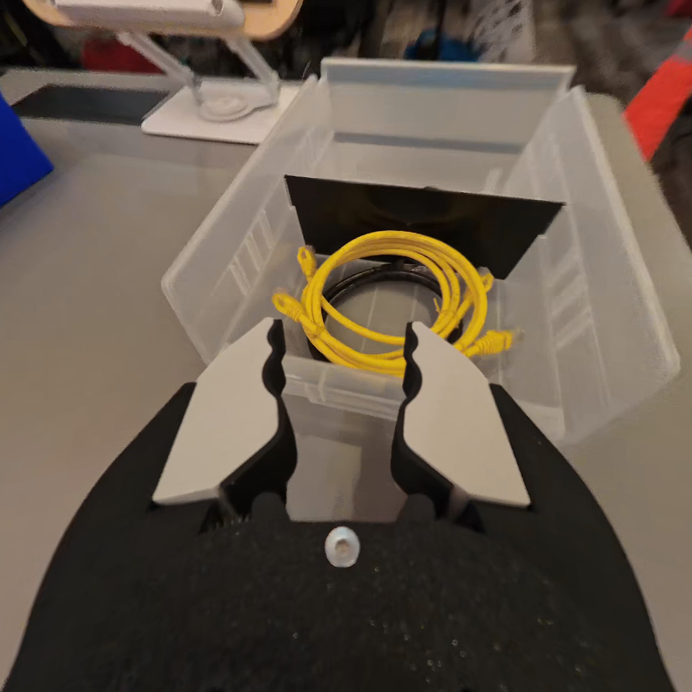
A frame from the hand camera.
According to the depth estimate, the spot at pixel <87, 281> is 280 mm from the camera.
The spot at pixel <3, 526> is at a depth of 177 mm.
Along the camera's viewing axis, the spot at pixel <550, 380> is 166 mm out.
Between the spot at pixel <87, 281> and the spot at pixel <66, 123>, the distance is 380 mm.
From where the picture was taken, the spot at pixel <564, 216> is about 190 mm away.
